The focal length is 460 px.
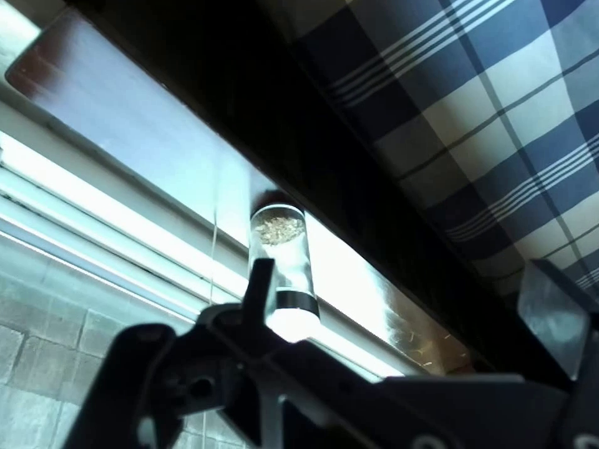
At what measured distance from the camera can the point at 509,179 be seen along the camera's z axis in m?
0.663

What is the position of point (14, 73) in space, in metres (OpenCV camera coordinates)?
(-0.154, -0.082, 0.251)

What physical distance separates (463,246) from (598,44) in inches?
13.56

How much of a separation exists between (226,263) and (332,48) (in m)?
0.256

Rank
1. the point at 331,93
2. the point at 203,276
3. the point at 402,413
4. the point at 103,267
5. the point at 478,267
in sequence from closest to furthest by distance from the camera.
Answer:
the point at 402,413 < the point at 103,267 < the point at 203,276 < the point at 331,93 < the point at 478,267

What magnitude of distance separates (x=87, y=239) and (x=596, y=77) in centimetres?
61.3

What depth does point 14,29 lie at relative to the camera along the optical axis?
28.1 centimetres

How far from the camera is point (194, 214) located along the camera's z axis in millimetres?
423

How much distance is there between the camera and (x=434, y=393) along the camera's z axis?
0.298 feet

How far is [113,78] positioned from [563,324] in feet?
0.814

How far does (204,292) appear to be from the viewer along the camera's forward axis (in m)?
0.488

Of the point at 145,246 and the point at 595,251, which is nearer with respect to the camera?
the point at 145,246

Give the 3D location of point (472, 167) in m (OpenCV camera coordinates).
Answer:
(0.243, -0.080, 0.637)

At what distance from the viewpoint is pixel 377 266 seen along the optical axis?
42.1 centimetres

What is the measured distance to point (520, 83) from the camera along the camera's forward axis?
1.815 feet

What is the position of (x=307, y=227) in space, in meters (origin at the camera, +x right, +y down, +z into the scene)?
(0.006, 0.003, 0.367)

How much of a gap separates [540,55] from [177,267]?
1.556 feet

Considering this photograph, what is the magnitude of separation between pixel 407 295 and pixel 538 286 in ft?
1.039

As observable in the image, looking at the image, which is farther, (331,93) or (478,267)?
(478,267)

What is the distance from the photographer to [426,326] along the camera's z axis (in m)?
0.506

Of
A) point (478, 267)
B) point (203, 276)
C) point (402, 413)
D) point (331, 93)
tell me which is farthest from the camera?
point (478, 267)

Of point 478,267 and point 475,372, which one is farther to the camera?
point 478,267

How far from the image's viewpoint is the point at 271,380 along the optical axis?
0.301 feet
